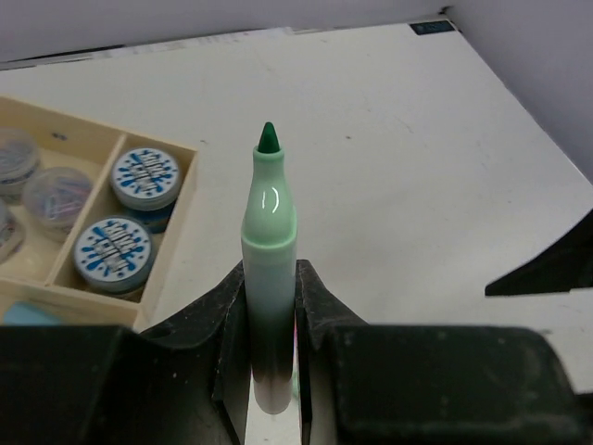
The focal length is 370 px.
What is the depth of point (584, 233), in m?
0.24
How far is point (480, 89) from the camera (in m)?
0.66
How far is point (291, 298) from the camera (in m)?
0.10
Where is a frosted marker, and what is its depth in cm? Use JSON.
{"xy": [269, 231], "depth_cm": 9.8}
